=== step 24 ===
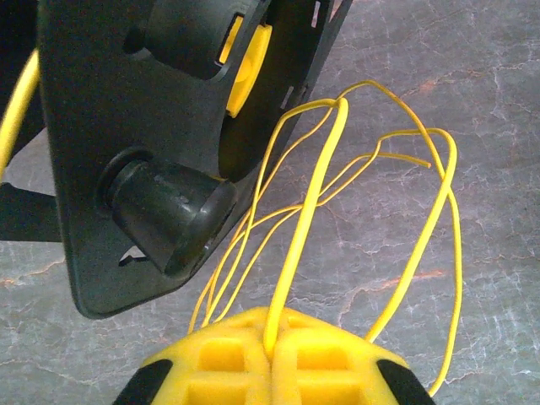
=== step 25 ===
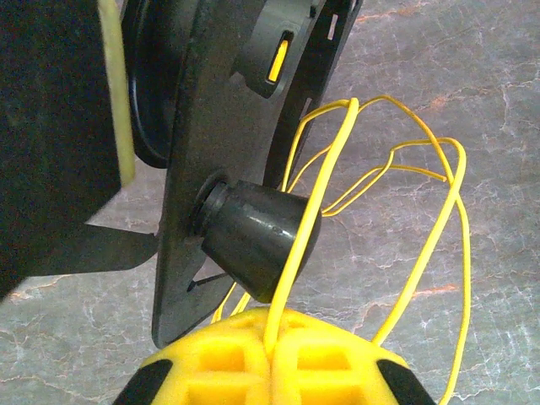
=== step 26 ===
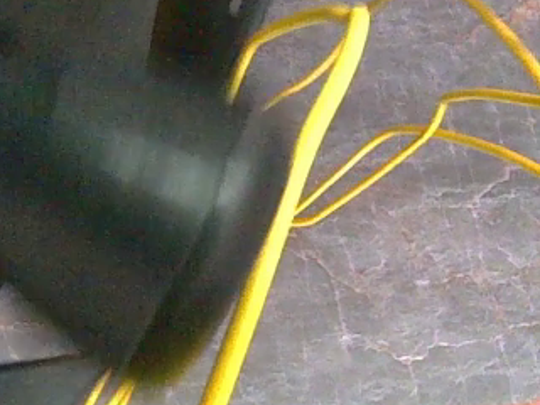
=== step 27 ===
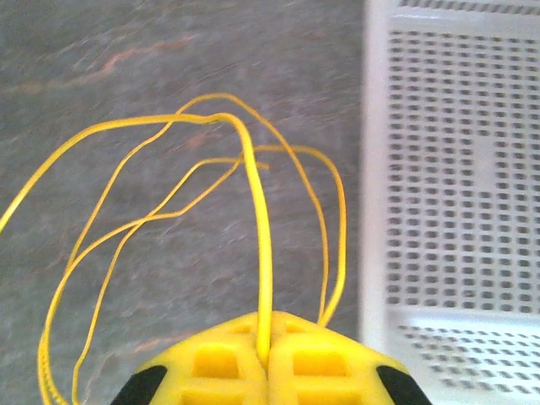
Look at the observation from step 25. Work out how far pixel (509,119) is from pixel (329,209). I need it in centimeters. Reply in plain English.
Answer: Just about 18.6 cm.
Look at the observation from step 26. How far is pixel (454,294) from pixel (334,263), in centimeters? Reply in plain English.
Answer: The distance is about 5.0 cm.
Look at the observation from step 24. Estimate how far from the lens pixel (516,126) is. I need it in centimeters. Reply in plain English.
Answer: Around 29.0 cm.
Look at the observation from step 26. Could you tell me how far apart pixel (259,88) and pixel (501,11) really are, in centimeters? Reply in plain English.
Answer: They're about 11.3 cm apart.
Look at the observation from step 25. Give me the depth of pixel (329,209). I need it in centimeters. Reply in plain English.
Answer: That's 29.5 cm.
